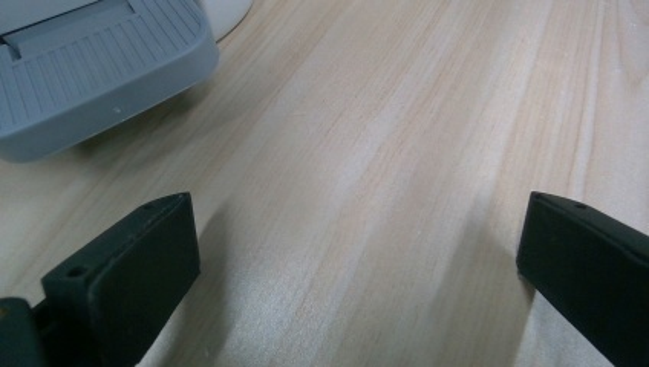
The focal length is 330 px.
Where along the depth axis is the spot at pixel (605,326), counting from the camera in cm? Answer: Relative to the camera, the spot at pixel (605,326) sits at a depth of 6.6 centimeters.
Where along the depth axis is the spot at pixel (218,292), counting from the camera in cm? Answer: Relative to the camera, the spot at pixel (218,292) sits at a depth of 9.4 centimeters.
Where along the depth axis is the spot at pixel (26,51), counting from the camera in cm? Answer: Relative to the camera, the spot at pixel (26,51) sits at a depth of 9.5 centimeters.
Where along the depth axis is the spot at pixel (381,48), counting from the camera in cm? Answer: Relative to the camera, the spot at pixel (381,48) sits at a depth of 13.8 centimeters.
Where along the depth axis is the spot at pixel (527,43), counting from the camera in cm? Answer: Relative to the camera, the spot at pixel (527,43) sits at a depth of 14.0 centimeters.
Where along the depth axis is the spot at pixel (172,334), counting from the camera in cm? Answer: Relative to the camera, the spot at pixel (172,334) sits at a depth of 8.9 centimeters.
